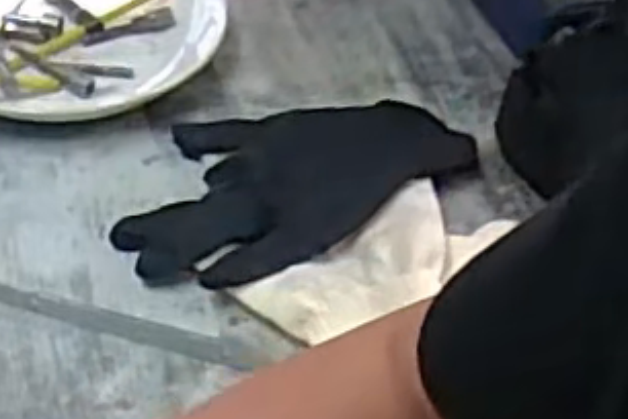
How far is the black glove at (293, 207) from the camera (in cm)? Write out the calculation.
Opposite edges: (127, 216), (457, 177)
Actual size: about 18.6 cm
Size in the image = sqrt((457 - 127)^2 + (216 - 177)^2) = 332 px
Focal length: about 1190 px
Depth = focal length * actual size / size in the image = 1190 * 18.6 / 332 = 66.7 cm
